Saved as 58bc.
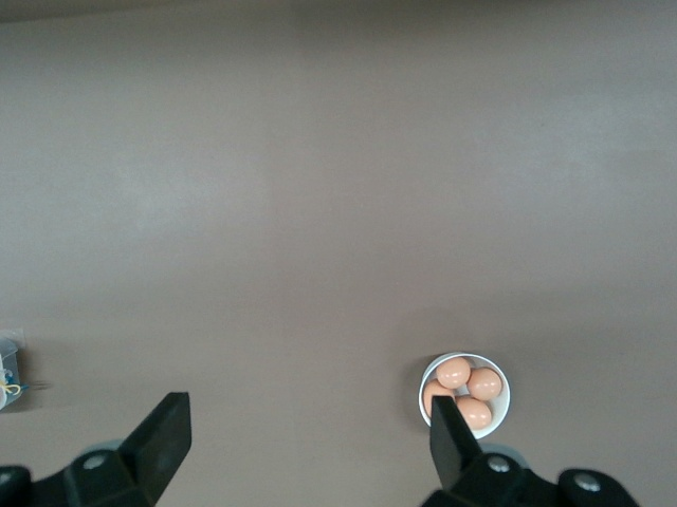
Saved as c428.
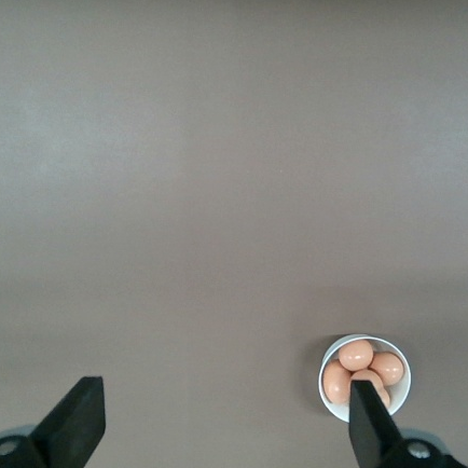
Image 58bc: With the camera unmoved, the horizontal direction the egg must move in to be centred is left.
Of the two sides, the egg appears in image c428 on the right.
